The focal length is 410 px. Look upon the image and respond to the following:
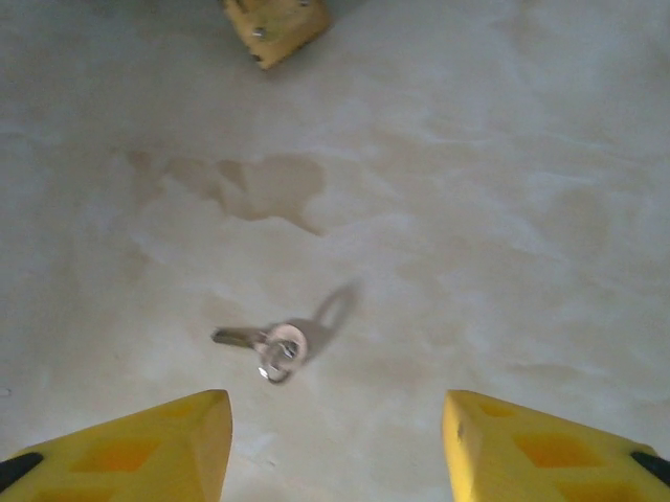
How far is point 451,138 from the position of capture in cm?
14.4

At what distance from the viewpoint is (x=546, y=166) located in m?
0.141

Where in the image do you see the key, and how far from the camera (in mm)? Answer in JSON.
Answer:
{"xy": [274, 343], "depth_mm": 147}

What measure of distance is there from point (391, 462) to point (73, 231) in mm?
144

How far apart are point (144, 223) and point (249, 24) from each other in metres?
0.079

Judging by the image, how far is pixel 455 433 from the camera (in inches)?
3.37

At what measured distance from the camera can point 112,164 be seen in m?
0.155

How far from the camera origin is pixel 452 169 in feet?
0.471

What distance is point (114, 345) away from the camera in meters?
0.152

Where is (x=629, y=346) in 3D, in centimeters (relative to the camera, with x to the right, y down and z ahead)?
(9.8, 3.0, 13.6)

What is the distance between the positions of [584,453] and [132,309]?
145mm

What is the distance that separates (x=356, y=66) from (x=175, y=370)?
5.06 inches

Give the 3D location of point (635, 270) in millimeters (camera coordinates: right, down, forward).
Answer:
(101, 5, 137)

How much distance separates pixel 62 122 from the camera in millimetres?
158

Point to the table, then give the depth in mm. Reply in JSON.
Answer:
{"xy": [523, 188], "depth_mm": 141}

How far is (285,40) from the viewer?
13.8 centimetres
